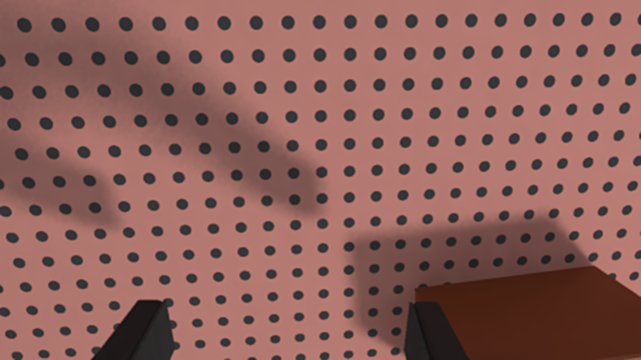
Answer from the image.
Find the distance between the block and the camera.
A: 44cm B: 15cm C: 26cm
B
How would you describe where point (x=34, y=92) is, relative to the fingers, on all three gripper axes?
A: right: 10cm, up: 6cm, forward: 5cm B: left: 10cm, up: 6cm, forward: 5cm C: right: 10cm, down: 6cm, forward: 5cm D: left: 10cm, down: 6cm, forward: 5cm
B
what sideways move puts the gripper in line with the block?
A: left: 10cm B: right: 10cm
B
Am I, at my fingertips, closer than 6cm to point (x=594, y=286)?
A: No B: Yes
A
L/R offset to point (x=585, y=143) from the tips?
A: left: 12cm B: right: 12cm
B
